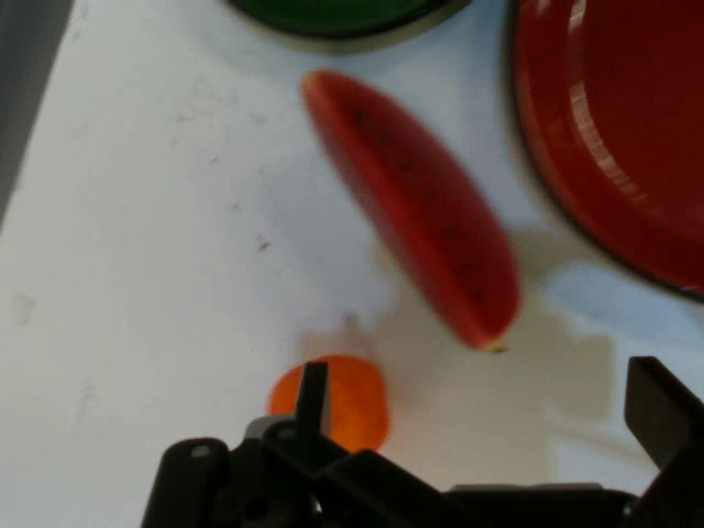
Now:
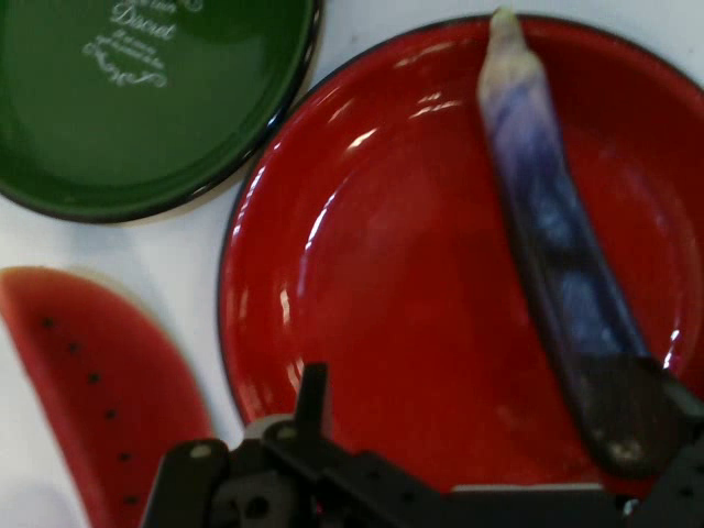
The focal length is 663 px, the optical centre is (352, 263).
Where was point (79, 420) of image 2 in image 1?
[405, 200]
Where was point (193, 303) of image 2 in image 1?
[458, 114]
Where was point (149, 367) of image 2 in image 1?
[440, 166]
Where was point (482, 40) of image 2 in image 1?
out of view
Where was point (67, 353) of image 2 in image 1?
[379, 145]
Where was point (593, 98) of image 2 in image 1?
out of view
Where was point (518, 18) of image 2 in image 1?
out of view
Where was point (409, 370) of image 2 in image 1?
out of view
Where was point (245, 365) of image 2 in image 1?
[540, 147]
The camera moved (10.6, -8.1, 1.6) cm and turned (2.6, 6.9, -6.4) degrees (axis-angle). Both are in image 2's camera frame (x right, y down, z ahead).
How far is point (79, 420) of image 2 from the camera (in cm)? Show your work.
Same point in image 1: (405, 200)
Lens distortion: small
Corrected for the turn = (405, 200) rotated by (-2.6, -6.9, 6.4) degrees = (330, 232)
Shift in x = 330 - 79 = 251 px
Pixels from centre = 330 - 352 = -22 px
Depth = (focal length × move right - pixels from centre × move ahead) / shift = (663 × 10.6 - (-22) × 1.6) / 251 = (7027.8 - (-35.2)) / 251 = 7063 / 251 = 28.1 cm
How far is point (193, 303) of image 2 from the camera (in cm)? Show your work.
Same point in image 1: (458, 114)
Lens distortion: small
Corrected for the turn = (458, 114) rotated by (-2.6, -6.9, 6.4) degrees = (391, 155)
Shift in x = 391 - 193 = 198 px
Pixels from centre = 391 - 352 = 39 px
Depth = (focal length × move right - pixels from centre × move ahead) / shift = (663 × 10.6 - 39 × 1.6) / 198 = (7027.8 - 62.4) / 198 = 6965.4 / 198 = 35.2 cm
